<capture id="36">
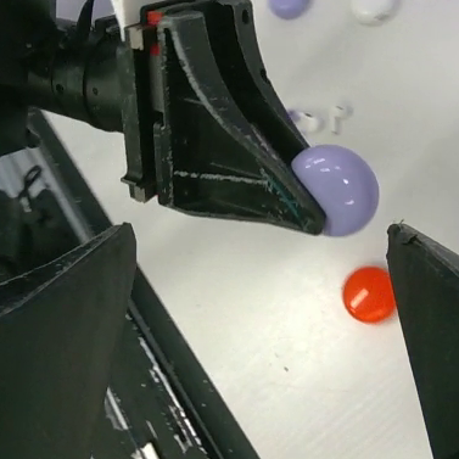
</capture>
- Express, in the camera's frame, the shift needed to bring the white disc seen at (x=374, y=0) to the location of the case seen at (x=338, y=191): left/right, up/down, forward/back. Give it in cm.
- 7.9 centimetres left, then 19.5 centimetres down, then 26.9 centimetres back.
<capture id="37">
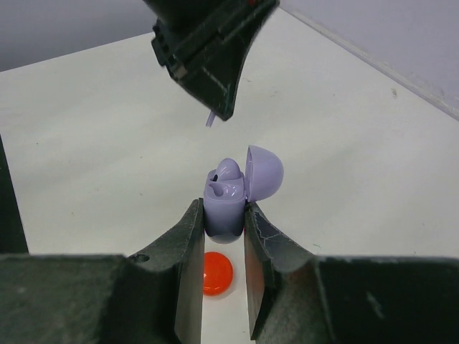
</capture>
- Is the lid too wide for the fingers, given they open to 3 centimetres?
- Nope.
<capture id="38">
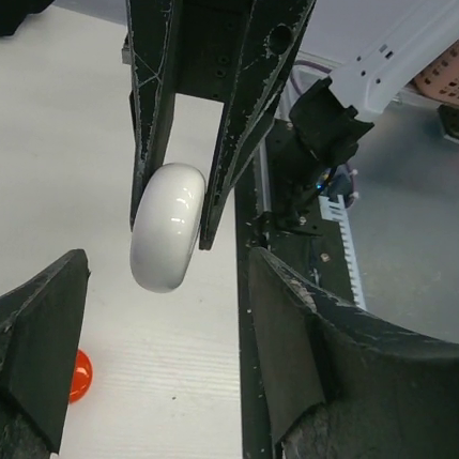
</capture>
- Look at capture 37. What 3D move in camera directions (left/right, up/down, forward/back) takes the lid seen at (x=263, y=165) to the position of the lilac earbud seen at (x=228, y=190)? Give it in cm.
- 1.6 centimetres left, then 1.2 centimetres down, then 0.8 centimetres forward.
